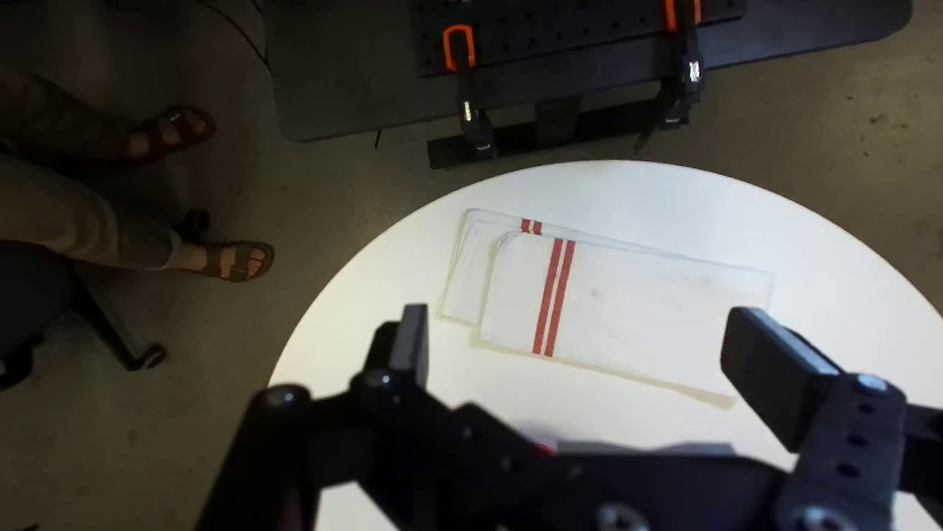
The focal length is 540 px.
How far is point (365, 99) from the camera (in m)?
0.583
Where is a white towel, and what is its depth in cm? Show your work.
Pixel: (610, 308)
Endpoints: (613, 372), (636, 251)
Size in pixels = √((636 - 613)² + (372 - 251)²) = 123 px
Real size ≈ 14.6 cm
Depth = focal length · real size / size in pixels = 540 · 14.6 / 123 = 64.1 cm
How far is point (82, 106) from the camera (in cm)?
141.0
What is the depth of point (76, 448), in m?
1.877
